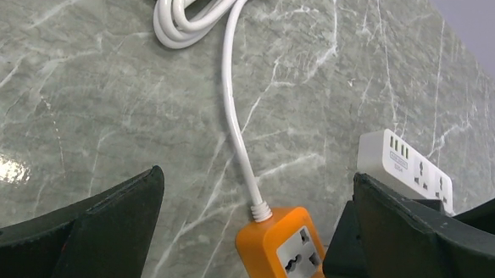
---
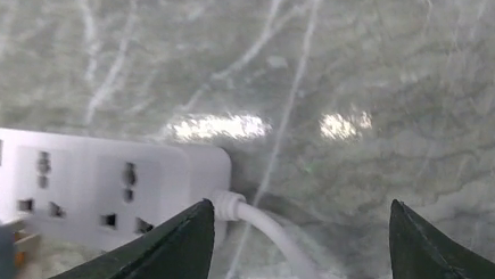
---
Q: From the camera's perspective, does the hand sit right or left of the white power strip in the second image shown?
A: Right
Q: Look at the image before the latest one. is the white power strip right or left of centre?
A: Right
